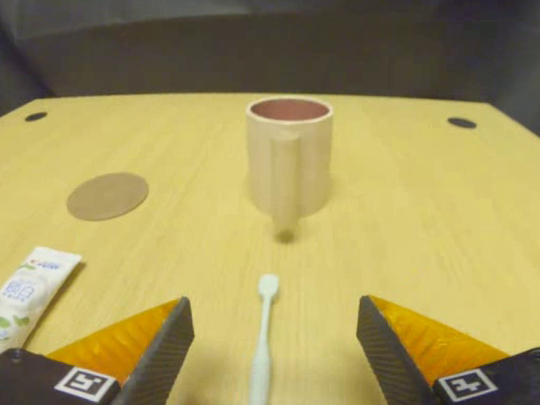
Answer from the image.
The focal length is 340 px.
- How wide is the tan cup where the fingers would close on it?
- Something like 2.8 in.
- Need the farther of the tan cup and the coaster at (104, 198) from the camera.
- The coaster is the farther one.
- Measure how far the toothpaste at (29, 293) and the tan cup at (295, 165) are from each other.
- It's about 9.0 in.
